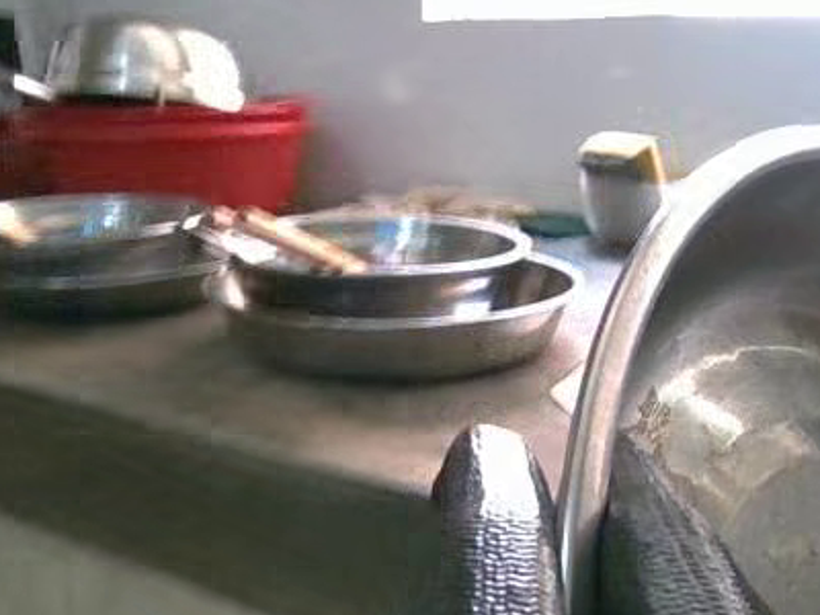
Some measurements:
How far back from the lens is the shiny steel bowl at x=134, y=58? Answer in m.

around 0.723 m

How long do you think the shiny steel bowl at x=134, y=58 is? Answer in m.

around 0.158 m

